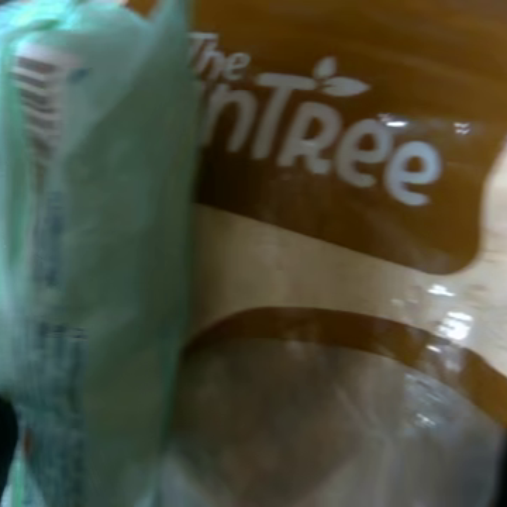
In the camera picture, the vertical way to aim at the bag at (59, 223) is up.
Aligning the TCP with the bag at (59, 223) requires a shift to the left.
